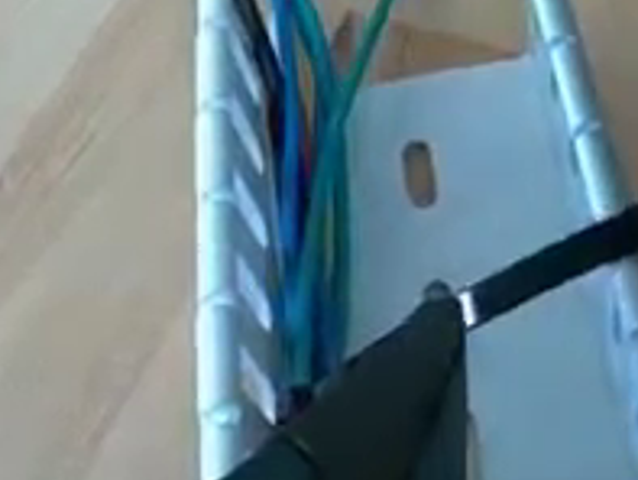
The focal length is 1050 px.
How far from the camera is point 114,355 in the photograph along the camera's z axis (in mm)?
184

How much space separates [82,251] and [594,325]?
9.2cm

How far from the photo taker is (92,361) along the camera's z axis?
185 mm

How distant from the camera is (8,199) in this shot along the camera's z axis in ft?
0.68

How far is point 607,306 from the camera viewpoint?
6.56 inches

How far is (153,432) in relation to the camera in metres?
0.18

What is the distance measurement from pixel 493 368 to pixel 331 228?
0.129 feet

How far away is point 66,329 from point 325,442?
0.400 feet

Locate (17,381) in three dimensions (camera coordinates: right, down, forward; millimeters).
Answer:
(-49, 23, 186)

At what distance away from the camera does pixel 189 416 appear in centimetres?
17.6

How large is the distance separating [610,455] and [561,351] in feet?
0.06

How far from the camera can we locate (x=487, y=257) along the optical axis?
0.18 metres

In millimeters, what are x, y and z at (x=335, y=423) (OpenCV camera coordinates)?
(2, 13, 78)

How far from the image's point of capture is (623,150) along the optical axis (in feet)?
0.60

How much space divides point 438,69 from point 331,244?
0.139ft

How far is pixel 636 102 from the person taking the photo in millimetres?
188

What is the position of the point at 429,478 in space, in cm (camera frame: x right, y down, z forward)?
(0.8, 1.7, 7.5)
